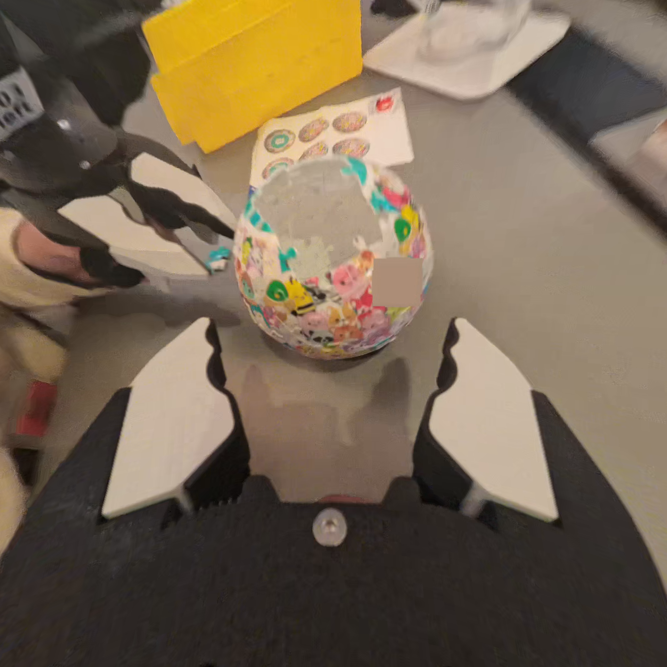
In the depth comparison of the point at (492, 610) and the white tray at pixel (469, 50), the closer one is the point at (492, 610).
Measured point to point, the point at (362, 186) and the yellow box at pixel (252, 65) are 36.5 cm apart.
A straight line from the point at (539, 296) to the point at (30, 147) would be 36.7 cm long.
In terms of distance to the camera, between the yellow box at pixel (252, 65) and the point at (539, 296) the larger belongs to the yellow box at pixel (252, 65).
Between the point at (30, 147) and the point at (96, 370), the one lying at greater depth is the point at (96, 370).
Looking at the point at (316, 23) and the point at (362, 186), the camera sits closer to the point at (362, 186).
The estimated depth of the point at (359, 315) from the camera is 14.3 cm.
Straight-line distance, the point at (359, 315) to the point at (316, 23): 42.5 cm.
